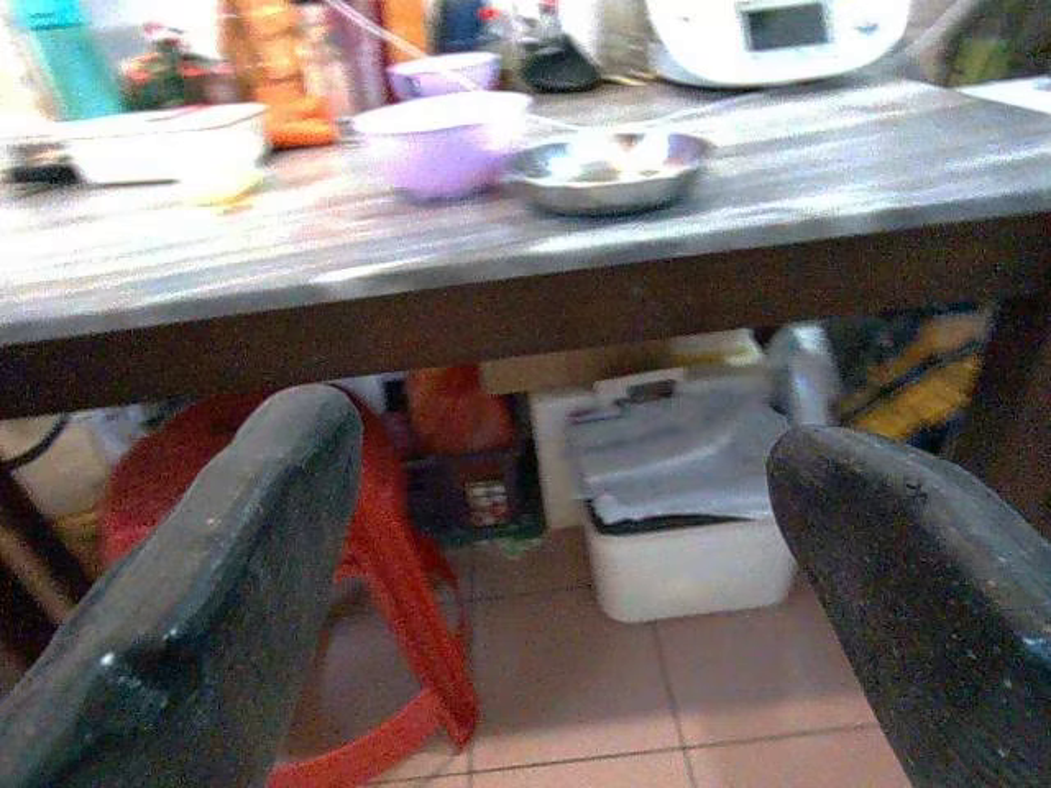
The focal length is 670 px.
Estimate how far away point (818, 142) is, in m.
0.565
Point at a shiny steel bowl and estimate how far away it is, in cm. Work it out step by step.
Position in the image: (647, 160)
Edges: (508, 173), (697, 173)
Apparent span = 697 − 508 = 189 px
Physical span ≈ 13.5 cm
Depth = focal length × physical span ÷ apparent span = 670 × 13.5 ÷ 189 = 47.9 cm
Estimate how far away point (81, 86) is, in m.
0.787
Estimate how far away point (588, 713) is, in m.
0.917
